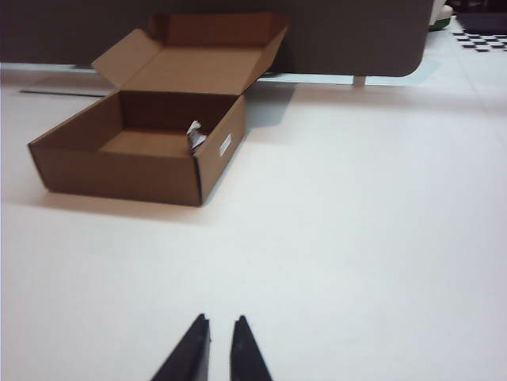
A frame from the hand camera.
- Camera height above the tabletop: 242 mm
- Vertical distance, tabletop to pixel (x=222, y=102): 49 mm
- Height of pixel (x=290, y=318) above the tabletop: 0 mm
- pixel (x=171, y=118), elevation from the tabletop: 21 mm
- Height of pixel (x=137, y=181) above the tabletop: 27 mm
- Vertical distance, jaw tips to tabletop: 158 mm
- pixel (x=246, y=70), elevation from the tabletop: 70 mm
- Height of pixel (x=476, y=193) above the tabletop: 0 mm
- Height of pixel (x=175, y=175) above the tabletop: 40 mm
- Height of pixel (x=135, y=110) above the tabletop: 30 mm
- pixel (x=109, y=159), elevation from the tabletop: 54 mm
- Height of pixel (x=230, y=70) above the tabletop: 70 mm
